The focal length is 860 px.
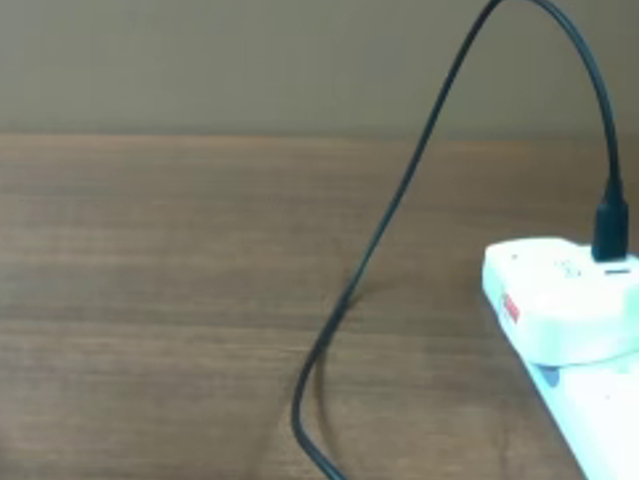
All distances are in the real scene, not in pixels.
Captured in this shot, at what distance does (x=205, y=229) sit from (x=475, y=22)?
0.786 feet

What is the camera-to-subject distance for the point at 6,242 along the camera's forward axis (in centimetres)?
51.3

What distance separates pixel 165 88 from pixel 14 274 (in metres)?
0.21

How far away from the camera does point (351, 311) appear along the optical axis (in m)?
0.45

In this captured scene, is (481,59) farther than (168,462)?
Yes

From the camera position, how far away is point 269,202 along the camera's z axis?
55.2 cm

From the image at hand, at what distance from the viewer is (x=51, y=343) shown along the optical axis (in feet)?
1.40

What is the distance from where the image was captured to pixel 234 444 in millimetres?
366

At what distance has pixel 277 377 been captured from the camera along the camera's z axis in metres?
0.40

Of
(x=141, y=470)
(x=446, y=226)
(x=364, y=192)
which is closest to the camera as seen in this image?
(x=141, y=470)

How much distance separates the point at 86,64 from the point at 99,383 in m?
0.31

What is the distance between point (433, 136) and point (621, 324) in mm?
309

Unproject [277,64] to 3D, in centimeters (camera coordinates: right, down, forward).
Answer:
(-3.1, -12.8, 62.3)

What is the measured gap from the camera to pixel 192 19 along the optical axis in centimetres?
60.9

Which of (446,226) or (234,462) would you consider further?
(446,226)

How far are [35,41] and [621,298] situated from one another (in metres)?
0.46

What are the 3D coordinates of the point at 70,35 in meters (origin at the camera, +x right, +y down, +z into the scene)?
(-0.180, -0.148, 0.619)

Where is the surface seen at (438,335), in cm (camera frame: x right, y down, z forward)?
(5.9, 4.7, 42.9)

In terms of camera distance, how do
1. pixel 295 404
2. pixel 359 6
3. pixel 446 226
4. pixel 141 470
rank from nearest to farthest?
pixel 141 470, pixel 295 404, pixel 446 226, pixel 359 6

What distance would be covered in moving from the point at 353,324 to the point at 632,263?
140 millimetres

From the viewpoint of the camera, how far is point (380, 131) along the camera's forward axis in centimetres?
64.6

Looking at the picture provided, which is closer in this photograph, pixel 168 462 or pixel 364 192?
pixel 168 462

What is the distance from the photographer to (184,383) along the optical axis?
1.313 feet
